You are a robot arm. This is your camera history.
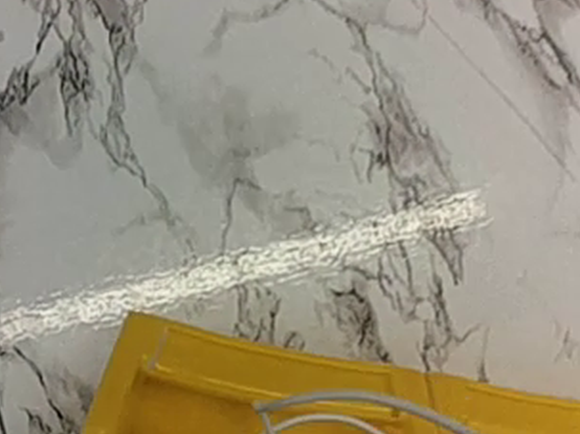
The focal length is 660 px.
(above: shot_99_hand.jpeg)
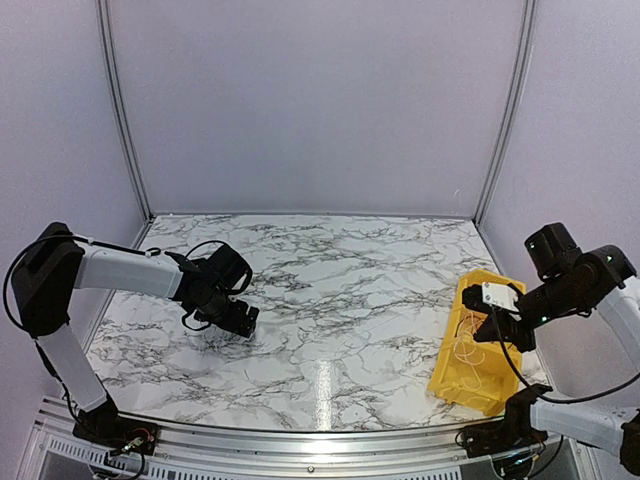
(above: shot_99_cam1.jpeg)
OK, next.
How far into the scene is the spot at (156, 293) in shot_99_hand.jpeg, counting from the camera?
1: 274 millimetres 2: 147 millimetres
1
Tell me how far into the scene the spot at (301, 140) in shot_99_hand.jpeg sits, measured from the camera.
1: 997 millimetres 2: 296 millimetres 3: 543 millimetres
2
